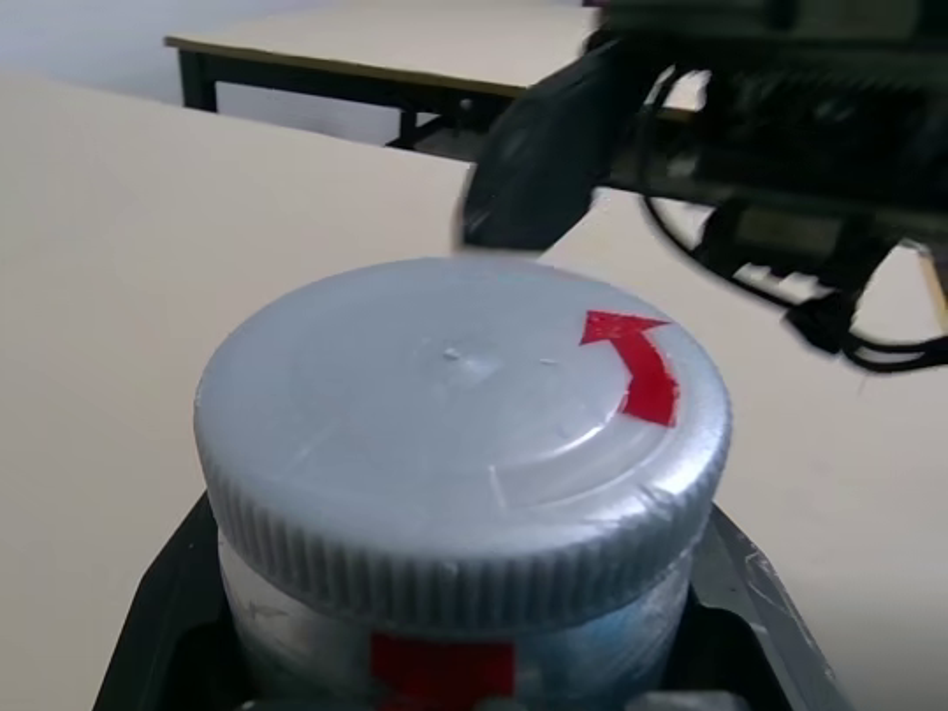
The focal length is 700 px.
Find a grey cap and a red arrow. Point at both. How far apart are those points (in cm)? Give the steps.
Grey cap: at (452, 447), depth ~ 6.5 cm
Red arrow: at (653, 388), depth ~ 7.2 cm
Offset in the image plane ~ 2.2 cm
Depth offset = 7.2 - 6.5 = 0.7 cm
Distance = sqrt(offset in the image plane**2 + depth offset**2) = sqrt(2.2**2 + 0.7**2) = 2.3 cm
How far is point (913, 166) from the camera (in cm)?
14.5
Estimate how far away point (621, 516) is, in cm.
6.0
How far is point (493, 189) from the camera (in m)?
0.13
